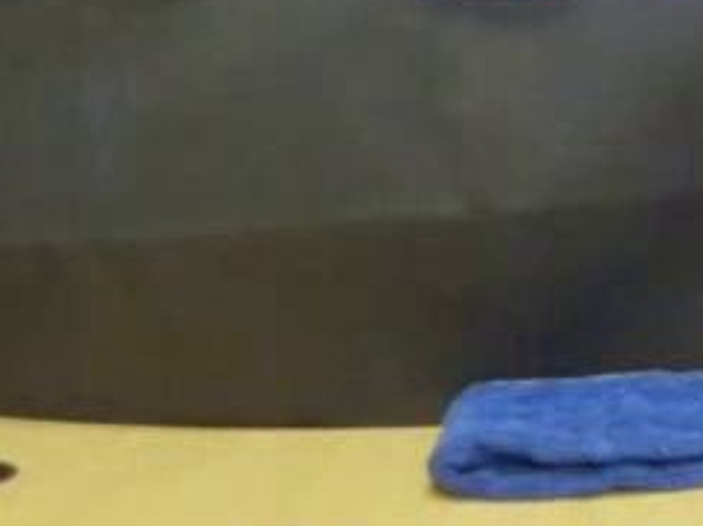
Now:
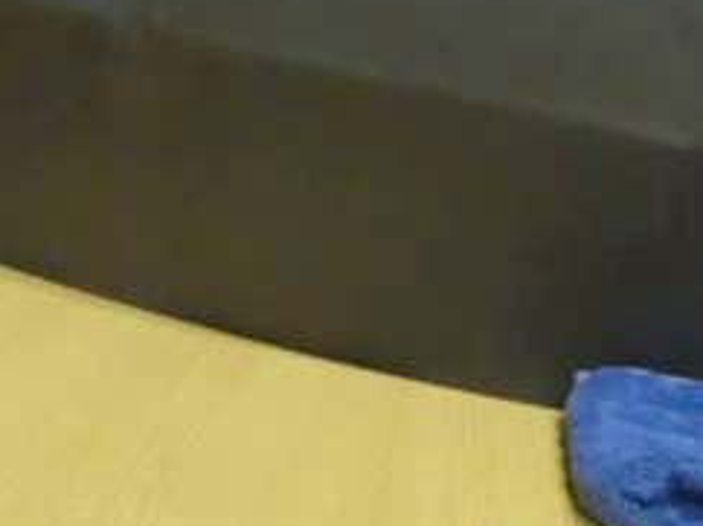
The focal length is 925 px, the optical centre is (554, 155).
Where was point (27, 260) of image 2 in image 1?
[67, 413]
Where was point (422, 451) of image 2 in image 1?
[333, 472]
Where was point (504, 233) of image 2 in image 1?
[365, 310]
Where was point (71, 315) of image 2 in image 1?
[102, 440]
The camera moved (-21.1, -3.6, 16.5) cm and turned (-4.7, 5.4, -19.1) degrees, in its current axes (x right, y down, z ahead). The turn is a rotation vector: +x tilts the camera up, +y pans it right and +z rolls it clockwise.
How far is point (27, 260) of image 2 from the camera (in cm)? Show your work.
Same point in image 1: (67, 413)
Lens distortion: too large to triangulate
Estimated depth: about 50.1 cm
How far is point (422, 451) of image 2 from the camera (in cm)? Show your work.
Same point in image 1: (333, 472)
Lens distortion: too large to triangulate
Estimated depth: about 43.3 cm
